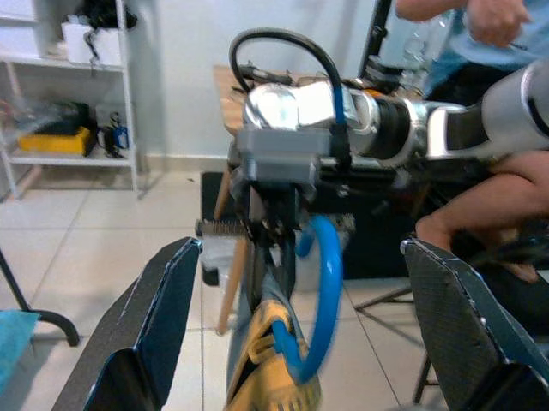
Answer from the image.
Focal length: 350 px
Query: Do you think the point at (93, 34) or the point at (100, 371) is closer to the camera? Reply in plain English.
Result: The point at (100, 371), by the look of it.
Query: What is the distance between the camera and the point at (467, 299)? Report lengths in m. Reply in plain English.
Result: The depth is 0.076m.
Query: What depth would a depth sensor at the camera report for the point at (254, 225)? Report lengths in m. Reply in plain English.
Result: 0.259m, roughly.
Query: Tell me: the point at (51, 372) or the point at (536, 381), which is nearer the camera? Reply in plain English.
Result: The point at (536, 381), by the look of it.
